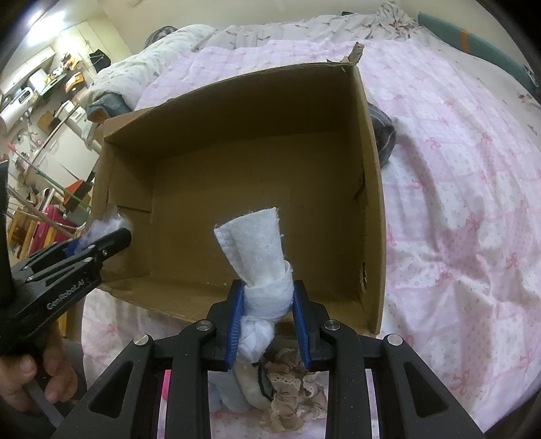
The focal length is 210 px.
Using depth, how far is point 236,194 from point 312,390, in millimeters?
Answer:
about 208 millimeters
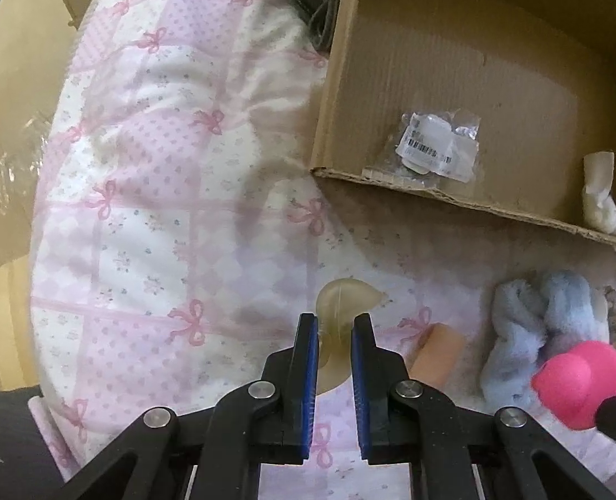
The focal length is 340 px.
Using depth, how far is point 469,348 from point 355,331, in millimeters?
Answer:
about 115 millimeters
